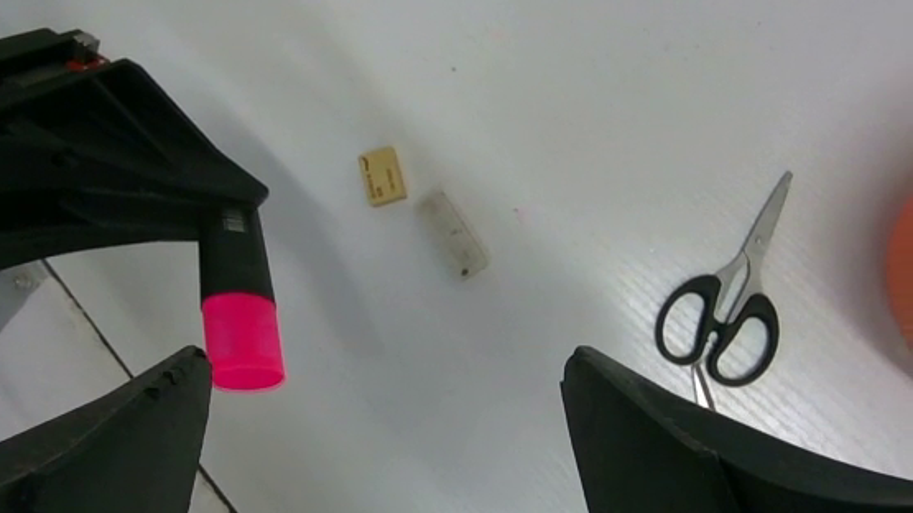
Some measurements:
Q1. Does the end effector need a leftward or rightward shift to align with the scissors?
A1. right

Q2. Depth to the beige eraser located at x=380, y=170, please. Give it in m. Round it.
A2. 0.39

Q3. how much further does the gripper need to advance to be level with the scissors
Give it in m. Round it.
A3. 0.13

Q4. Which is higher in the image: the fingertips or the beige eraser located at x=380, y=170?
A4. the beige eraser located at x=380, y=170

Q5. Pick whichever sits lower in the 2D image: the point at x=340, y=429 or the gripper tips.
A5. the point at x=340, y=429

